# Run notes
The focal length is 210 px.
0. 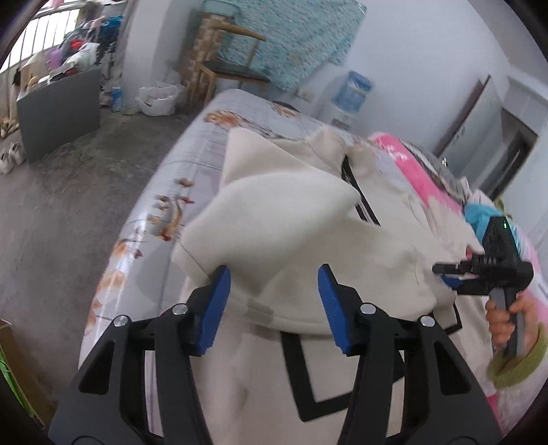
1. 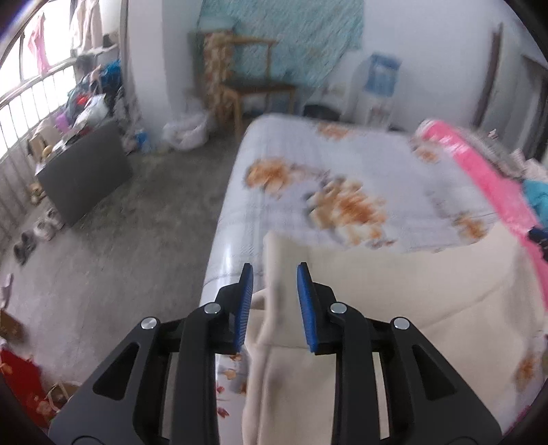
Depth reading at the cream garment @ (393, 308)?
It's 0.125 m away.

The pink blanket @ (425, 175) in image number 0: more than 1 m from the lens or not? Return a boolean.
False

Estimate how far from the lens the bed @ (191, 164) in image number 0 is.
About 0.247 m.

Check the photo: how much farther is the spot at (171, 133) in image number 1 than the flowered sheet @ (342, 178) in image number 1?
I'd say 0.856 m.

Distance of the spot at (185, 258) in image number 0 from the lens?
0.124 m or so.

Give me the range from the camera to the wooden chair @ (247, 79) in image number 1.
Roughly 1.194 m.

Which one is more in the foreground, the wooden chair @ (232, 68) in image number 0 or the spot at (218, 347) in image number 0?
Going with the spot at (218, 347) in image number 0.

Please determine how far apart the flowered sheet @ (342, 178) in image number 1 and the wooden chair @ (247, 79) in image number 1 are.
Roughly 1.273 m in a straight line.

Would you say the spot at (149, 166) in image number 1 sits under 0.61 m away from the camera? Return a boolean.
False

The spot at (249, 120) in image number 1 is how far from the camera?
1.612 m or so.

